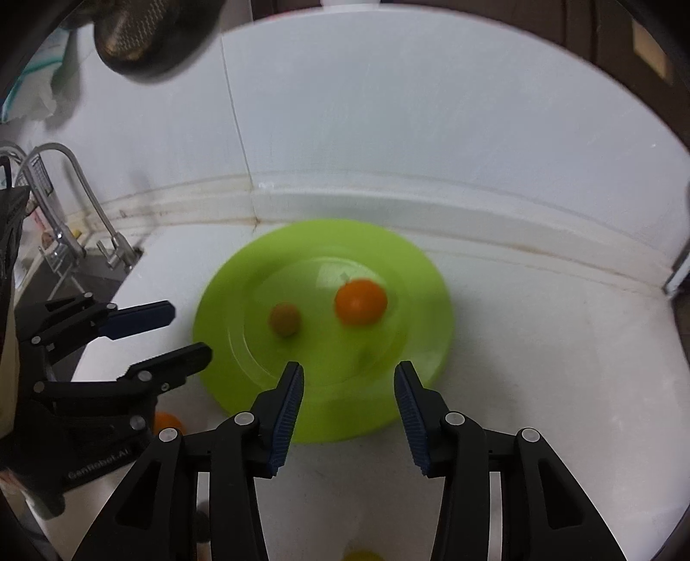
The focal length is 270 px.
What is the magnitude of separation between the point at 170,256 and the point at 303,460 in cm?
30.1

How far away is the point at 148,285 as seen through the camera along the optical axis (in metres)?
0.264

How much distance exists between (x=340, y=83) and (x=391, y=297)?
0.203 meters

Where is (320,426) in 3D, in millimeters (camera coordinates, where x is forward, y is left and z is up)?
(153, 18, -81)

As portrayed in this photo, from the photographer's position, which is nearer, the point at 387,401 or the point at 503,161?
the point at 387,401

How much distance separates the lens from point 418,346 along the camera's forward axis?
0.612ft

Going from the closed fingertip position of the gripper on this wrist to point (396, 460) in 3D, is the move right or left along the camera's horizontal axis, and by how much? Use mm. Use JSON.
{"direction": "right", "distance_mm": 31}

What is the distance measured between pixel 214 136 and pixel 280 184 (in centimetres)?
10.4

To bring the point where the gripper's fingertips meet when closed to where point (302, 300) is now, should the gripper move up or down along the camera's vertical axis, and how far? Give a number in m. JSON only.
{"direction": "up", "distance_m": 0.033}

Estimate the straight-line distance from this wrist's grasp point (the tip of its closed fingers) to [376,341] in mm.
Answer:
74

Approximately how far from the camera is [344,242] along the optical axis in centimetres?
26.1

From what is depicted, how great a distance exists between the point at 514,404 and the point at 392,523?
0.125 metres

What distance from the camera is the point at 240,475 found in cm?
5.0

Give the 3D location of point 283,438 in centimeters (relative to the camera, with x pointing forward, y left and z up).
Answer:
(7.2, 2.0, -4.4)

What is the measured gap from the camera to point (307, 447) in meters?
0.158

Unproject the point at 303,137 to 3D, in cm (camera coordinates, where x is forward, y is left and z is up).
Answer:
(23.5, 4.6, 16.4)

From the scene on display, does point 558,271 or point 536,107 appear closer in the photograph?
point 536,107

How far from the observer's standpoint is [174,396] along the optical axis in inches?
7.05

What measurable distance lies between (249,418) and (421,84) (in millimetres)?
263

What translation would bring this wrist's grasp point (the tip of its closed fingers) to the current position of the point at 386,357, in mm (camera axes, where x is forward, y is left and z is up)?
(60, -27, -8)

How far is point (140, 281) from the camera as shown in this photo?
0.883 feet

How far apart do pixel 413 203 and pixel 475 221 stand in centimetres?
7.2

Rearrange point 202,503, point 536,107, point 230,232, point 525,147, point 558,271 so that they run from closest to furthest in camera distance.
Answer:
1. point 202,503
2. point 536,107
3. point 525,147
4. point 558,271
5. point 230,232

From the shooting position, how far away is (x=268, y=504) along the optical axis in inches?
5.17

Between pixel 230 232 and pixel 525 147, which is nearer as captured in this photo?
pixel 525 147

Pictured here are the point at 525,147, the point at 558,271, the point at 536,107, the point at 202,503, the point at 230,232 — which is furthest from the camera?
the point at 230,232

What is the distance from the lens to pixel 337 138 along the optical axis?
0.232m
